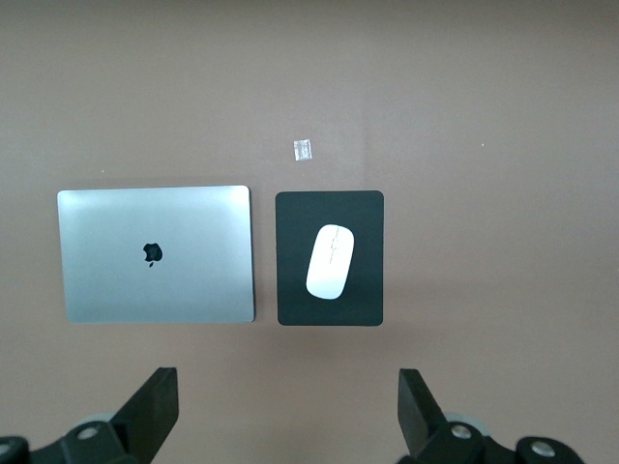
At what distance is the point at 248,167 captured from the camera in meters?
0.567

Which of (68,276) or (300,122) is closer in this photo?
(300,122)

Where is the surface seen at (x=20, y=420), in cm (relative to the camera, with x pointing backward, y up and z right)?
(-63.0, -31.1, -49.3)

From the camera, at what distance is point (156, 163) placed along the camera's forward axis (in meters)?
0.575

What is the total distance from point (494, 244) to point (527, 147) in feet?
0.484

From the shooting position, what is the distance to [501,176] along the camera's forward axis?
547 mm

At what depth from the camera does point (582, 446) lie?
57.8cm

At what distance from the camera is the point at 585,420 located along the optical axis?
0.574m

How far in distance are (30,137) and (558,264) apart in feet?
2.734

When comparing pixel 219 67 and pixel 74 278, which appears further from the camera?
pixel 74 278

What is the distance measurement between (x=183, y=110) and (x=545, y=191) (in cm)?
55.2

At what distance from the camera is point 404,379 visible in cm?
13.9

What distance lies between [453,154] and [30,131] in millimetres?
651

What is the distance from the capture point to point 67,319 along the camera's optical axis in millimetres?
608

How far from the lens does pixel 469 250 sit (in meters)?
0.560

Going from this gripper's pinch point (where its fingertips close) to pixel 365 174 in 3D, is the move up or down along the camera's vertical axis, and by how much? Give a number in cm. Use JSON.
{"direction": "up", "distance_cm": 15.4}

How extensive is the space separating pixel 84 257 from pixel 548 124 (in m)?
0.730

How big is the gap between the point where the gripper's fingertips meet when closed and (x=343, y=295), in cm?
41.8

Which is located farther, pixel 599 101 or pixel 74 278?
pixel 74 278

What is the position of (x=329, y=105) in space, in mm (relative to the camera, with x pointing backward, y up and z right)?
(-551, 192, 25)

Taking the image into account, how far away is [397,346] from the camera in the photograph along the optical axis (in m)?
0.580

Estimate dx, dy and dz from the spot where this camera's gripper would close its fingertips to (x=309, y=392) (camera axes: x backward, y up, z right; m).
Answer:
(-0.431, -0.188, 0.005)

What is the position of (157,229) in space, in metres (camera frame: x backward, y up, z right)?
(-0.577, 0.010, -0.240)

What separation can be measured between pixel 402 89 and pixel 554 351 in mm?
457

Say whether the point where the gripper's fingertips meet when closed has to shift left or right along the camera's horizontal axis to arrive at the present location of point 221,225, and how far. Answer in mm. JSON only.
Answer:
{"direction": "left", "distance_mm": 129}
